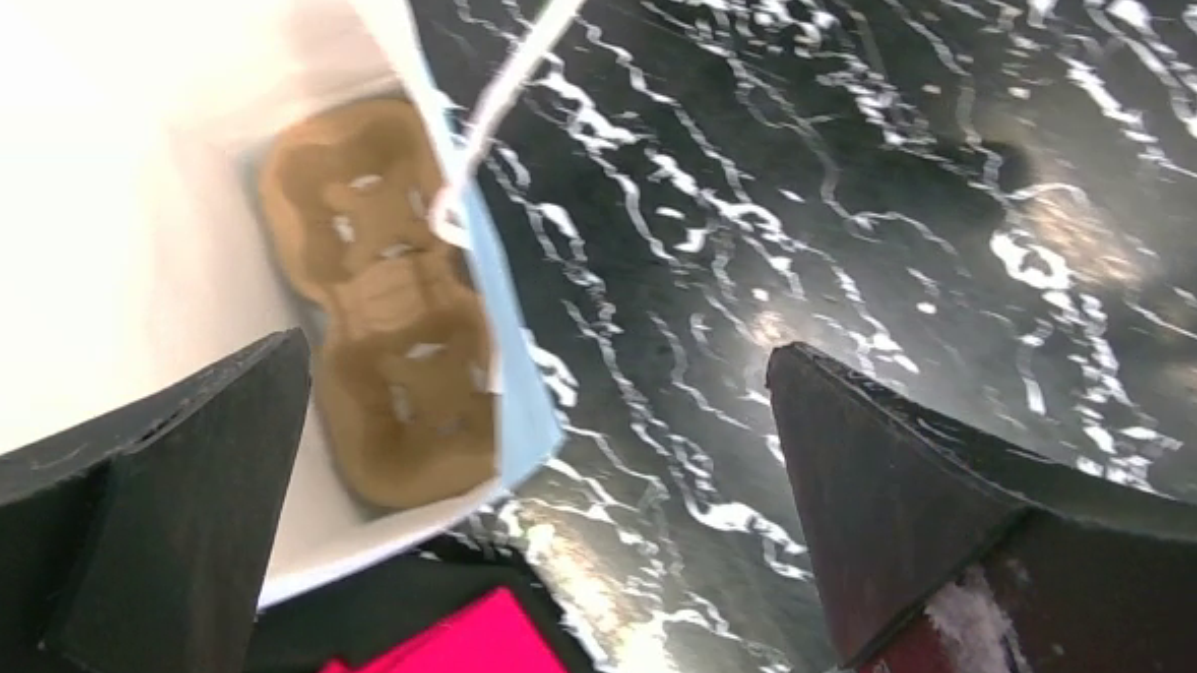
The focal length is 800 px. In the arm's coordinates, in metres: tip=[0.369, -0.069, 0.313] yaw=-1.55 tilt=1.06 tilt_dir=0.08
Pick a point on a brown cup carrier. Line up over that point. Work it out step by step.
Brown cup carrier: pixel (350, 181)
Spot straight below the gripper: (595, 391)
Offset right in the picture ≈ -0.142 m
Offset up in the picture ≈ 0.118 m
Picture right, in the arm's axes = (cos(yaw), sin(yaw)) = (cos(-1.55), sin(-1.55)) = (0.021, -1.000)
Picture up, in the arm's axes = (-sin(yaw), cos(yaw)) = (1.000, 0.021)
Move = offset right · picture right + offset up · picture up = -0.142 · (0.021, -1.000) + 0.118 · (1.000, 0.021) = (0.115, 0.144) m
New position = tip + move = (0.369, -0.069) + (0.115, 0.144) = (0.484, 0.075) m
Length of the move = √(0.115² + 0.144²) = 0.184 m
Lined up before the move (within 0.02 m)? 0.184 ≥ 0.02, so no
